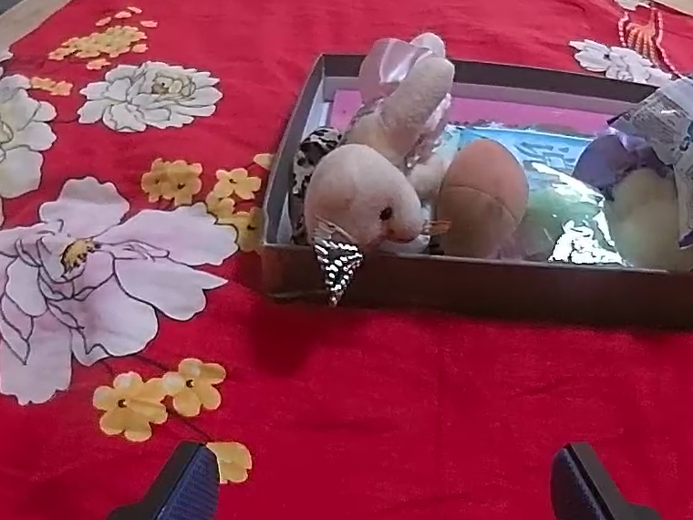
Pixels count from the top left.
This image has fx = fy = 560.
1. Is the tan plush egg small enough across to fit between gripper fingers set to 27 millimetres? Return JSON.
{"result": false}
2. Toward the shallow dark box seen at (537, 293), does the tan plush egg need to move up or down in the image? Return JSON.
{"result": "down"}
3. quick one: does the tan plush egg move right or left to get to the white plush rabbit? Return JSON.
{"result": "left"}
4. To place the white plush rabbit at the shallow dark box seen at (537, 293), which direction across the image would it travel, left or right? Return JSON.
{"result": "right"}
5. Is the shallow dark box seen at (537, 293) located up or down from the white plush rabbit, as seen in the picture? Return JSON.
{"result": "down"}
